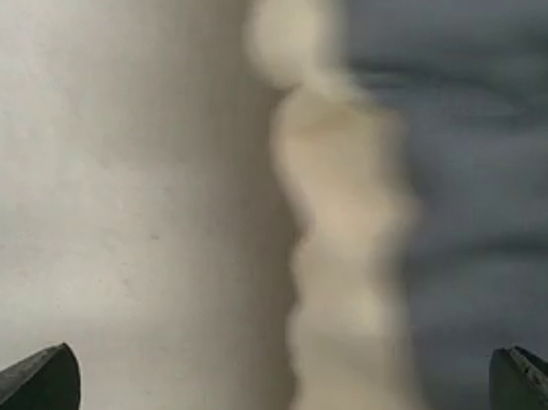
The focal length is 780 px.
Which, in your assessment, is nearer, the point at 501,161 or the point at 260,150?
the point at 501,161

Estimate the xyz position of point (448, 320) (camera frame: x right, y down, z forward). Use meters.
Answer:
(0.054, 0.036, 0.234)

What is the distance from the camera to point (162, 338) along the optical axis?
1.021 ft

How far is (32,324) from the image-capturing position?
0.282 metres

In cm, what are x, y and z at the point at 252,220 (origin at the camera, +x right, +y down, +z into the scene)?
(-0.9, 0.7, 33.1)

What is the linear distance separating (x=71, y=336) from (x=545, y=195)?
177 mm

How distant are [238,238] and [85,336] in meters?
0.075

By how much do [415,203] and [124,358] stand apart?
0.446 ft

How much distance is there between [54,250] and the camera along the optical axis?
0.285 metres

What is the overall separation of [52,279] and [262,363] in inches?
4.01

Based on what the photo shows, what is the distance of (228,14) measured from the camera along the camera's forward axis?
1.051 ft

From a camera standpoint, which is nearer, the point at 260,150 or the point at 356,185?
the point at 356,185

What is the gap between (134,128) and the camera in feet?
0.987

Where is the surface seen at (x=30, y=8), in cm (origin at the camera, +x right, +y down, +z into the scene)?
(-8.4, -6.7, 27.7)

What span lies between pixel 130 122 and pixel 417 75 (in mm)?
119

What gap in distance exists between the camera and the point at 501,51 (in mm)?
228

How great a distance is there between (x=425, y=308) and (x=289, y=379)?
0.417ft

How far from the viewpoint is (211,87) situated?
0.318 m

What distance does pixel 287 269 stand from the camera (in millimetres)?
343

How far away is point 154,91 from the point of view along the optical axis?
30.4cm
